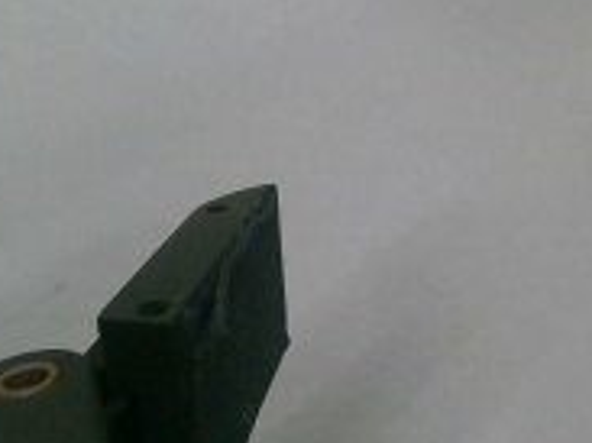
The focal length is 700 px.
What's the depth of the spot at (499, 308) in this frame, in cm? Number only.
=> 16.0
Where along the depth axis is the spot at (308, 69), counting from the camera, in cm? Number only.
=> 19.4
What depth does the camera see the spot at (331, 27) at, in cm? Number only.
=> 20.4
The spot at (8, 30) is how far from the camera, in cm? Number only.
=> 19.0
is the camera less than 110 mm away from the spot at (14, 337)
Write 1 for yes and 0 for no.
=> 0
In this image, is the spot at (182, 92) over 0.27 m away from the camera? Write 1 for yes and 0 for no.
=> 0
